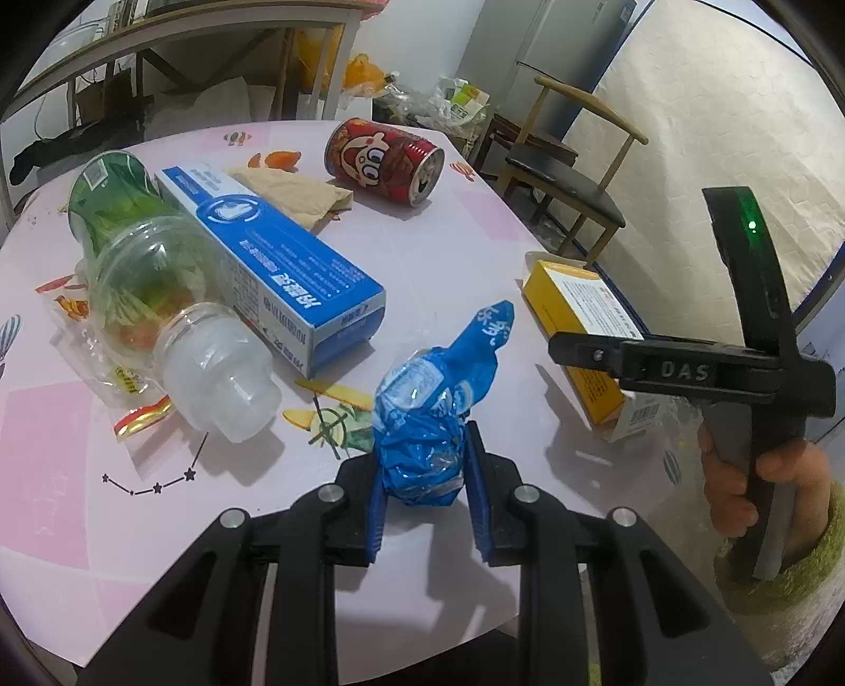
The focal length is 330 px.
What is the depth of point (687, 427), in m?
0.949
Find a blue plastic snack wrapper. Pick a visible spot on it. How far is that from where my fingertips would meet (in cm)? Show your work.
Where the fingertips would meet: pixel (422, 438), depth ≈ 13.1 cm
Blue plastic snack wrapper: pixel (423, 399), depth ≈ 10.9 cm
Ahead = object depth − fingertip depth = 10.9 − 13.1 = -2.2 cm
Right of the fingertips ≈ 0.0 cm
Down from the fingertips ≈ -2.0 cm
Total distance = √(ahead² + right² + down²) = √((-2.2)² + 0.0² + (-2.0)²) = 3.0 cm
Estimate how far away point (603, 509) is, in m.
0.143
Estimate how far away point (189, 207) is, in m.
0.135
